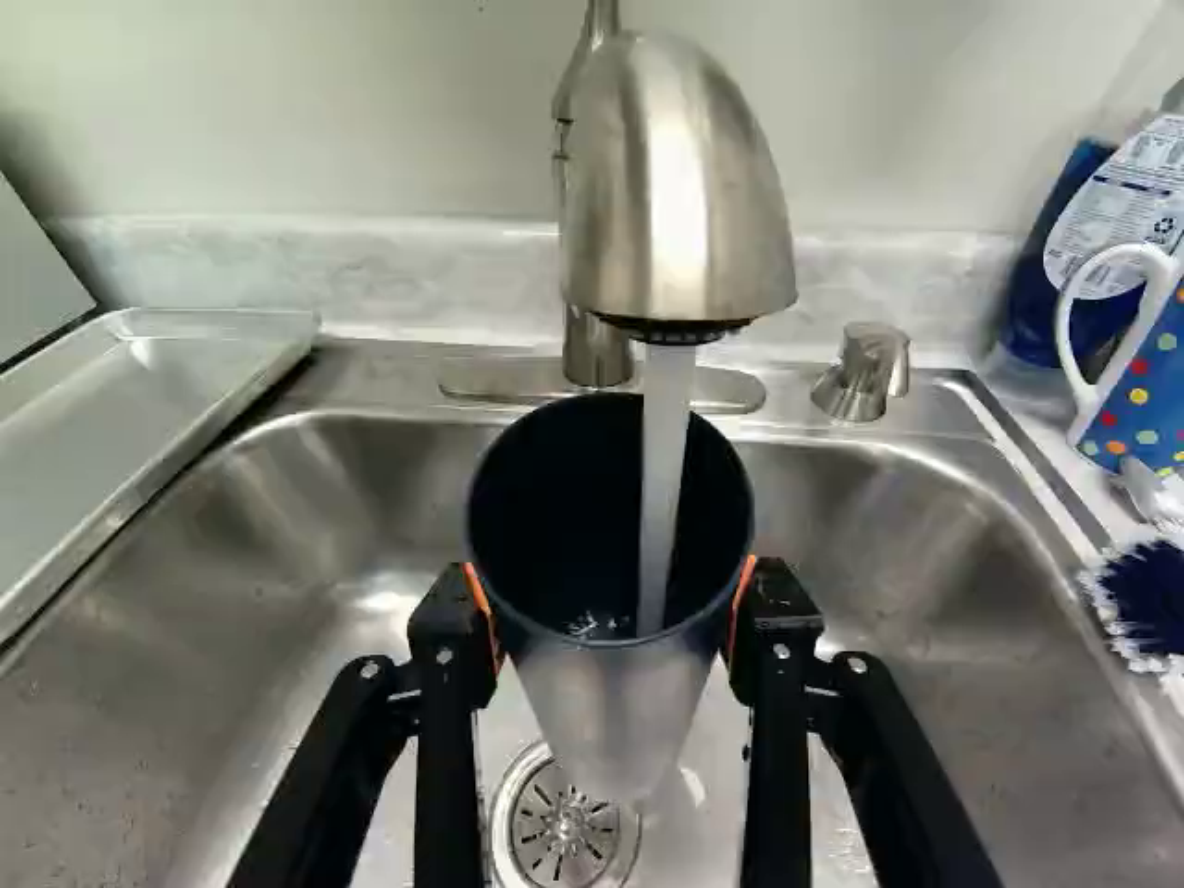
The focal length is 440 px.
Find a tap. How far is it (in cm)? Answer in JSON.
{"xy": [870, 374], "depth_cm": 31.4}
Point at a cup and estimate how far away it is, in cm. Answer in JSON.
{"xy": [557, 485], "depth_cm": 15.8}
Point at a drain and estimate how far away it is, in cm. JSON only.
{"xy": [557, 837], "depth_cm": 33.1}
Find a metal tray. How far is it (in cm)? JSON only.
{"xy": [108, 411], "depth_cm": 35.1}
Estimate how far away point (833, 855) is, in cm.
30.5
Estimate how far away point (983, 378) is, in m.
0.372
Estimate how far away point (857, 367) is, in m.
0.318
